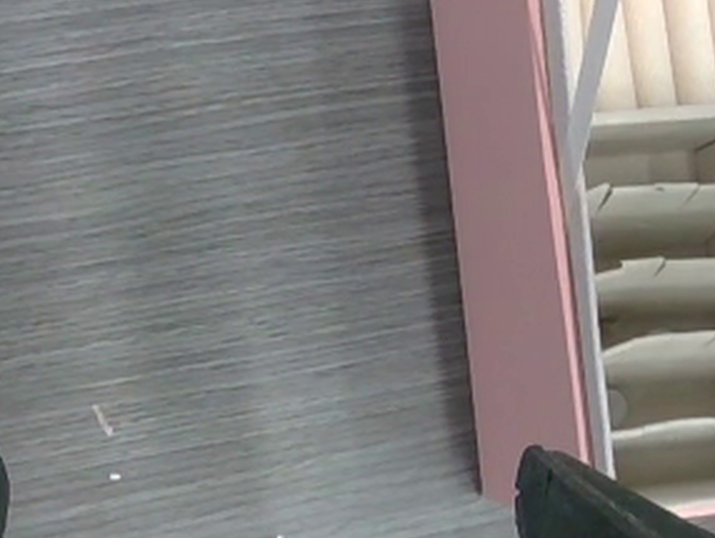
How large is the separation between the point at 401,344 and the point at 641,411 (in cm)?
7.7

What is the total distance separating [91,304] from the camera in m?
0.30

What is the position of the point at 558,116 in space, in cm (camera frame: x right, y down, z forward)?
(5.0, -3.8, 25.3)

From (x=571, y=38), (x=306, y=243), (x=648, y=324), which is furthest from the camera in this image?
(x=306, y=243)

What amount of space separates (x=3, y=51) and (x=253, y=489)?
0.518 feet

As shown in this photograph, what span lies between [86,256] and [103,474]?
6.8cm

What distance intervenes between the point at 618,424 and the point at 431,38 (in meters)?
0.14

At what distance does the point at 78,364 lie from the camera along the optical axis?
297mm

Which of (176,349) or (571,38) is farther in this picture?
(176,349)

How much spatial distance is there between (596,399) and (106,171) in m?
0.16

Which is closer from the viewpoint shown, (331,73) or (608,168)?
(608,168)

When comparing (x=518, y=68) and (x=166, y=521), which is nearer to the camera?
(x=518, y=68)

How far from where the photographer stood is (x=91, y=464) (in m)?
0.29

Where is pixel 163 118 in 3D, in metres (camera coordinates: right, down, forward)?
(-0.062, -0.047, 0.313)

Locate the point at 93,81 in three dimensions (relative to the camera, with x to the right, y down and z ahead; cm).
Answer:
(-8.4, -5.9, 31.0)

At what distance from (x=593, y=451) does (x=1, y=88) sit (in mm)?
206

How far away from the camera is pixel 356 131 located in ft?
1.07

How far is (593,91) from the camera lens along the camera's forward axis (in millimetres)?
237

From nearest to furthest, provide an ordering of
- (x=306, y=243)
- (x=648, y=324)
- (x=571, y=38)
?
(x=571, y=38) → (x=648, y=324) → (x=306, y=243)

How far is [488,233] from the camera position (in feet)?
0.97

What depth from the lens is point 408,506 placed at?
0.32 meters

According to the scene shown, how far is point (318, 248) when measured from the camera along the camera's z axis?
1.047 ft

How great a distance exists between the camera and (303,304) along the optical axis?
0.32 metres
